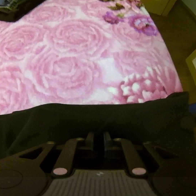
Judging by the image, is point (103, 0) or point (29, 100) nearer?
point (29, 100)

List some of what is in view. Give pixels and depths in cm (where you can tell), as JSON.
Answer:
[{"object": "black garment", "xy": [84, 116]}, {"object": "pink rose-patterned blanket", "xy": [66, 57], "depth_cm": 23.8}]

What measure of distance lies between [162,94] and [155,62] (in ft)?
0.245

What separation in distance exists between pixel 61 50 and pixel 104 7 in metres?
0.201

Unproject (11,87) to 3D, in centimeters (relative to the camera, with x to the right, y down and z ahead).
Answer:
(-15.3, -1.9, 20.4)

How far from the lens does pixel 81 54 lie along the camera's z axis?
245mm

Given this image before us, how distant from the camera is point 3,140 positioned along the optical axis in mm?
137

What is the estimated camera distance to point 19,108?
0.195 m

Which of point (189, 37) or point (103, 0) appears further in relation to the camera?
point (189, 37)

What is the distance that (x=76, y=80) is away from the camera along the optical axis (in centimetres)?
22.4

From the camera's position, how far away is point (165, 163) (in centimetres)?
6.2

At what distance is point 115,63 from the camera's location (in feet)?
0.813

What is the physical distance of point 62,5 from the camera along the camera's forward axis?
0.301m

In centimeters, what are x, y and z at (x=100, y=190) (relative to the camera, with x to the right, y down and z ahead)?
(0.1, 4.1, 4.9)

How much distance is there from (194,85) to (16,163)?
1.390 m

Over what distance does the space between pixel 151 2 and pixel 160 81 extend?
1.489 metres

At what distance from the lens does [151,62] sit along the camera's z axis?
10.37 inches

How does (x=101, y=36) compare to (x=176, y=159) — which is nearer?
(x=176, y=159)
